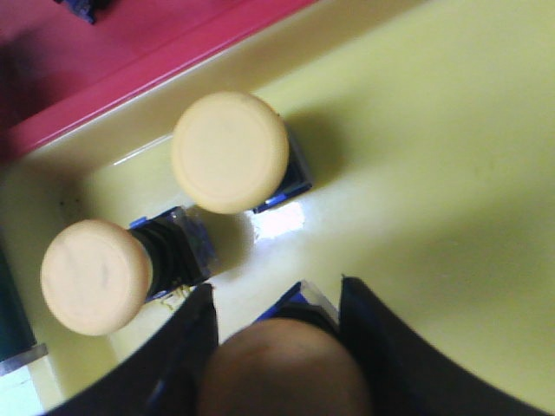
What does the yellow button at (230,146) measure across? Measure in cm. 3.8 cm.
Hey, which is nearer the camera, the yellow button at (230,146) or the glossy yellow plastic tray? The yellow button.
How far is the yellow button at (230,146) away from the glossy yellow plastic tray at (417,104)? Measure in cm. 10.6 cm.
